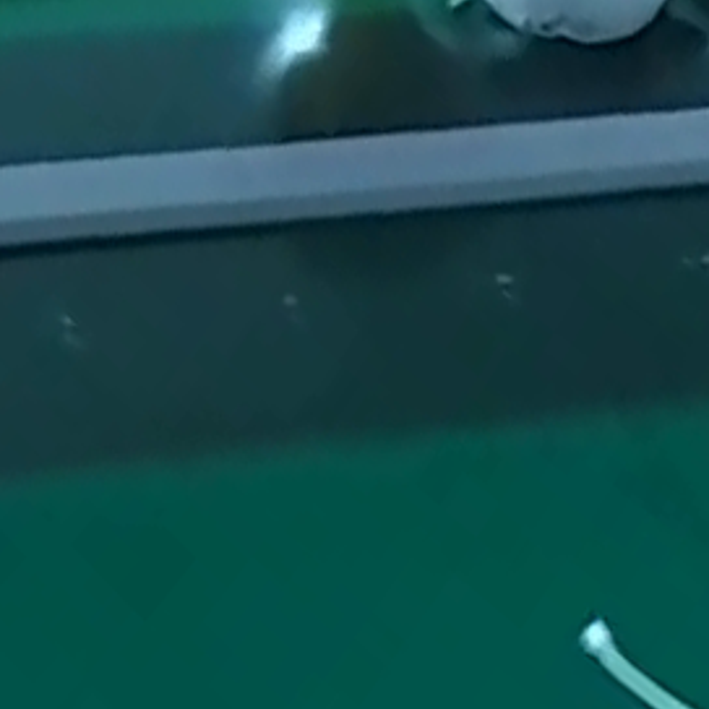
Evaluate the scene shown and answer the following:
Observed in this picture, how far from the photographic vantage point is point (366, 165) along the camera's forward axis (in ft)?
2.106

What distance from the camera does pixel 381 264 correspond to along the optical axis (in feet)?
1.922

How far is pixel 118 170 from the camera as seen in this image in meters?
0.628

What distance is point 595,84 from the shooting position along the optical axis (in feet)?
2.631

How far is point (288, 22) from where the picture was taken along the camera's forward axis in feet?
3.358

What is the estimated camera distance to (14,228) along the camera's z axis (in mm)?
595
